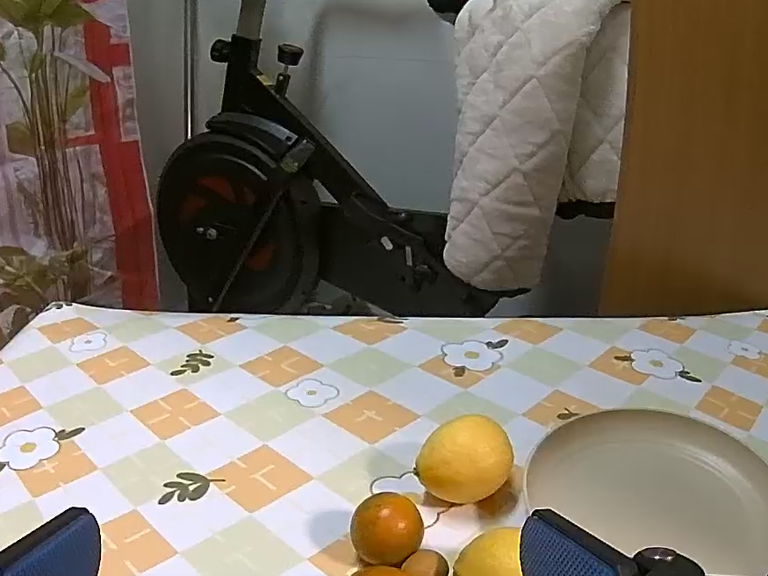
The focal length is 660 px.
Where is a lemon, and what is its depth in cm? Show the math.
Location: (466, 457)
Edges: (445, 423), (483, 498)
Apparent size = sqrt((483 - 445)^2 + (498 - 423)^2) = 84 px
True size: about 5.4 cm
Distance from the camera = focal length * true size / apparent size = 660 * 5.4 / 84 = 42.4 cm
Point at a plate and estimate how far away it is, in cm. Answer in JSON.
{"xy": [642, 478], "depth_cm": 41.6}
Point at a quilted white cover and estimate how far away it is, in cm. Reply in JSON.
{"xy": [544, 46], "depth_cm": 80.5}
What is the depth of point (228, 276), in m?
1.52
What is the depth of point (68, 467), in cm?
46.3
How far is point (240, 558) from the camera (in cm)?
38.8
